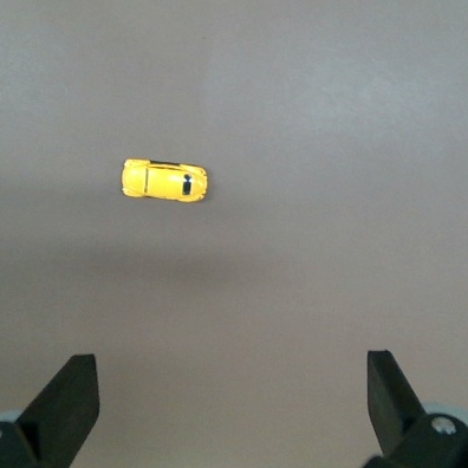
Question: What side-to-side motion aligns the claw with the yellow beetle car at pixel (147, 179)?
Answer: left 126 millimetres

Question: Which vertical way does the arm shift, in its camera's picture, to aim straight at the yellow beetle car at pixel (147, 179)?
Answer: up

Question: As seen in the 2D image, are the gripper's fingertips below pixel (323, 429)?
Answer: no

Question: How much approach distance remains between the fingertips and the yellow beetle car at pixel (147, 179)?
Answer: approx. 394 millimetres

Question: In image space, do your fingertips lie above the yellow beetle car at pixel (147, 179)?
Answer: no

